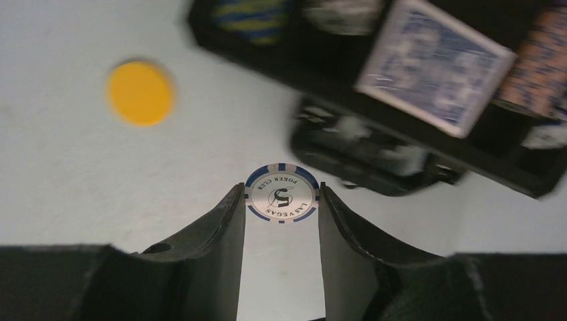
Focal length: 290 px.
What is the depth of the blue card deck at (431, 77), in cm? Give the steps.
Actual size ≈ 6.7 cm
Opposite edges: (414, 115), (459, 21)
Size in the image = sqrt((459 - 414)^2 + (115 - 21)^2) = 104 px
Depth = focal length * actual size / size in the image = 290 * 6.7 / 104 = 18.7 cm
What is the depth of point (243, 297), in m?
0.305
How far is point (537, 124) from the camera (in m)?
0.230
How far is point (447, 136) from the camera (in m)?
0.218
